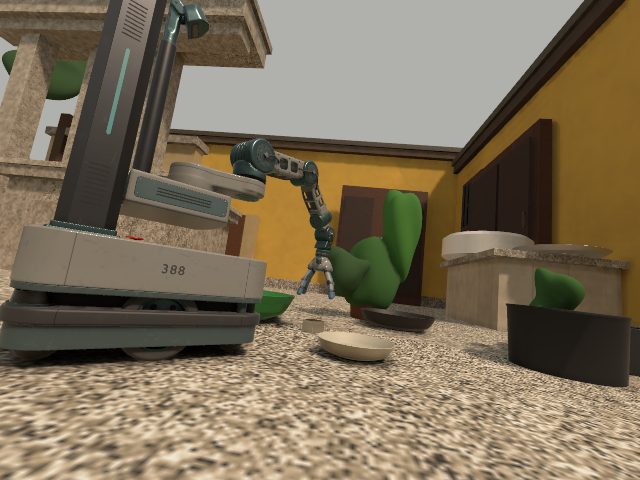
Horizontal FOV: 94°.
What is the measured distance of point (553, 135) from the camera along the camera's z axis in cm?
350.2

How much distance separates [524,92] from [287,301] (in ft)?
15.096

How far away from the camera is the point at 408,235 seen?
206.6cm

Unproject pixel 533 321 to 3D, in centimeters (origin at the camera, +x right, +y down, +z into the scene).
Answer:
(75.1, 28.7, 104.3)

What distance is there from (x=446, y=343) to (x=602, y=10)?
3.651 meters

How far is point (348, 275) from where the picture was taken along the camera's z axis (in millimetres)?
1893

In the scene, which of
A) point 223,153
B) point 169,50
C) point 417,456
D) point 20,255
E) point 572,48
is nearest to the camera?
point 417,456

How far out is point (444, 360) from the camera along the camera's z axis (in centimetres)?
101.8

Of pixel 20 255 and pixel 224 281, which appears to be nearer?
pixel 20 255

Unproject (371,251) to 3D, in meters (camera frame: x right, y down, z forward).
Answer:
(0.360, 0.080, 2.072)

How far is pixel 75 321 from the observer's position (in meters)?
0.539

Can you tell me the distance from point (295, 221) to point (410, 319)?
18.234 feet

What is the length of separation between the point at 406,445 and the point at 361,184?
679.3cm

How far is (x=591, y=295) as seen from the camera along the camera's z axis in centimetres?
243.9

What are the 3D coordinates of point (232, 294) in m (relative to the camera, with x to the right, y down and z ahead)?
(-0.215, 0.134, 0.730)

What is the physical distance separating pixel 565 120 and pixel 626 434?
3910 mm

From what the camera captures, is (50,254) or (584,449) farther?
(50,254)

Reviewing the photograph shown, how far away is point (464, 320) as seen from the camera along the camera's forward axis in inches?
124.38

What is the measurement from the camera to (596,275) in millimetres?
2459

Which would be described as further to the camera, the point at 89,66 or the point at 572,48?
the point at 89,66

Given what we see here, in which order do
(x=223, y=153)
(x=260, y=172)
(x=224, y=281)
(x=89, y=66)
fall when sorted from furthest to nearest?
(x=223, y=153) > (x=89, y=66) > (x=260, y=172) > (x=224, y=281)

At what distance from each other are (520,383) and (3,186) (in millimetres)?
5305

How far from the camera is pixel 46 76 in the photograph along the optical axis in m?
3.951
